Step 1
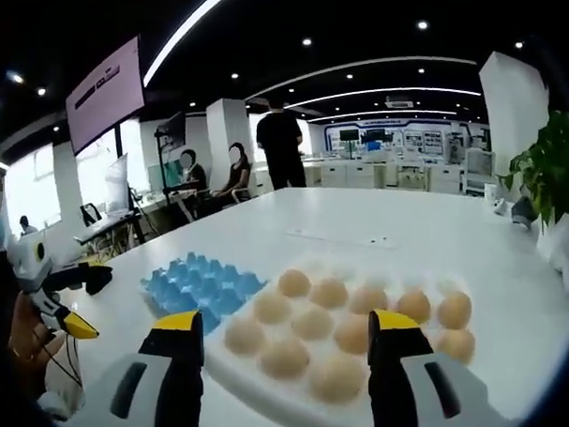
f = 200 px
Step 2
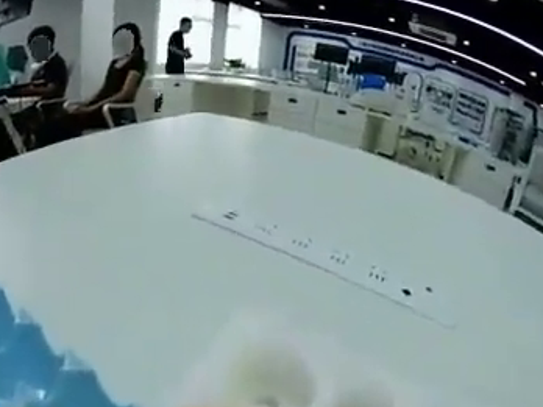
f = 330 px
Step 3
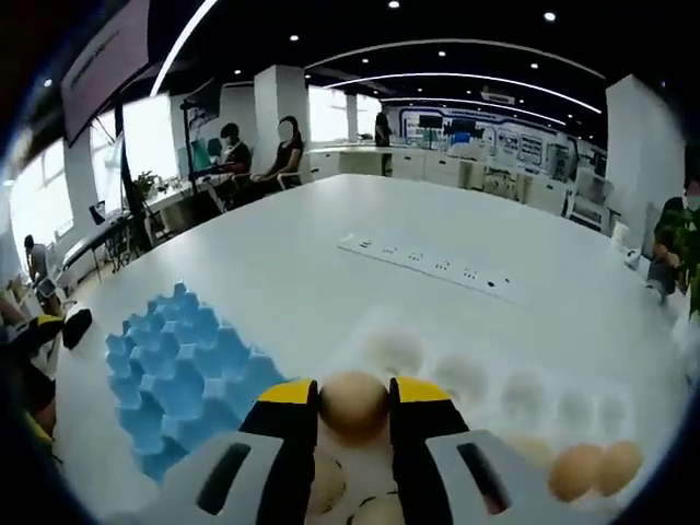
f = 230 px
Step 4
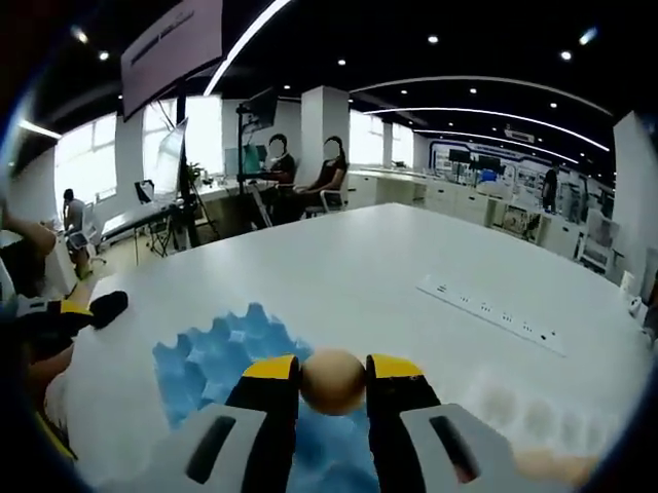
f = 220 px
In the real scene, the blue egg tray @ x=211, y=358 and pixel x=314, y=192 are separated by 219 cm, point to point.
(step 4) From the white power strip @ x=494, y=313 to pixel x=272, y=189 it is 234 cm.
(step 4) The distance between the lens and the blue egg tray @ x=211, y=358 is 17 cm.
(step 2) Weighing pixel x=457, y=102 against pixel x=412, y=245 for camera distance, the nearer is pixel x=412, y=245.
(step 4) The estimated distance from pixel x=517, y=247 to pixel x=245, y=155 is 184 cm.
